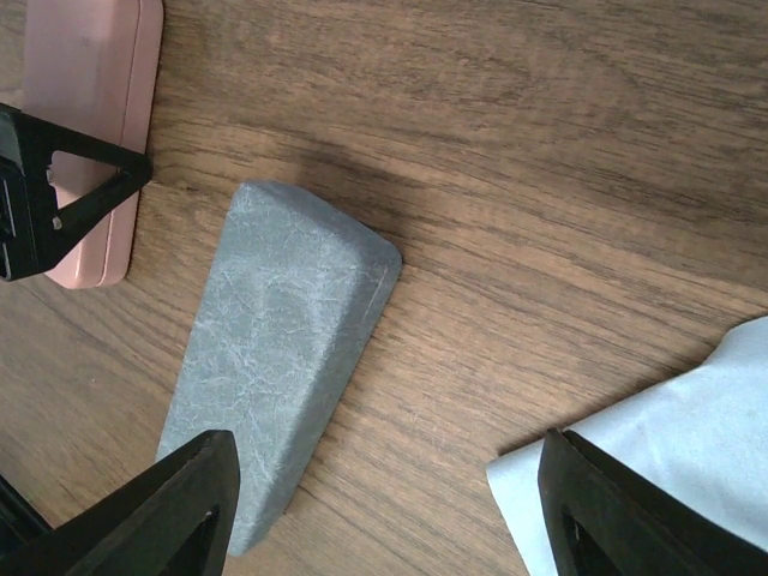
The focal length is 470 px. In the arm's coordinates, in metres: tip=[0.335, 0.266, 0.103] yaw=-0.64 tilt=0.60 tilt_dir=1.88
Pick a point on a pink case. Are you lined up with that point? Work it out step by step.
Pink case: at (91, 51)
Spot straight below the gripper: (505, 361)
Error right in the picture: about -0.189 m
Error up in the picture: about 0.132 m
Picture right, in the arm's axes = (cos(yaw), sin(yaw)) = (cos(-0.64), sin(-0.64)) = (0.802, -0.597)
Picture up, in the arm's axes = (-sin(yaw), cos(yaw)) = (0.597, 0.802)
Move = error right * picture right + error up * picture up = -0.189 * (0.802, -0.597) + 0.132 * (0.597, 0.802) = (-0.073, 0.219) m
New position = tip + move = (0.335, 0.266) + (-0.073, 0.219) = (0.262, 0.485) m
Length of the move = sqrt((-0.073)^2 + 0.219^2) = 0.231 m
Lined up (within 0.02 m)? 0.231 >= 0.02, so no
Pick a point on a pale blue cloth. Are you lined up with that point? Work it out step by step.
Pale blue cloth: at (691, 432)
Spot straight below the gripper: (505, 361)
Error right in the picture: about 0.058 m
Error up in the picture: about -0.014 m
Picture right, in the arm's axes = (cos(yaw), sin(yaw)) = (cos(-0.64), sin(-0.64)) = (0.802, -0.597)
Picture up, in the arm's axes = (-sin(yaw), cos(yaw)) = (0.597, 0.802)
Move = error right * picture right + error up * picture up = 0.058 * (0.802, -0.597) + (-0.014) * (0.597, 0.802) = (0.038, -0.046) m
New position = tip + move = (0.335, 0.266) + (0.038, -0.046) = (0.373, 0.220) m
Length of the move = sqrt(0.038^2 + (-0.046)^2) = 0.060 m
Lined up (within 0.02 m)? 0.060 >= 0.02, so no
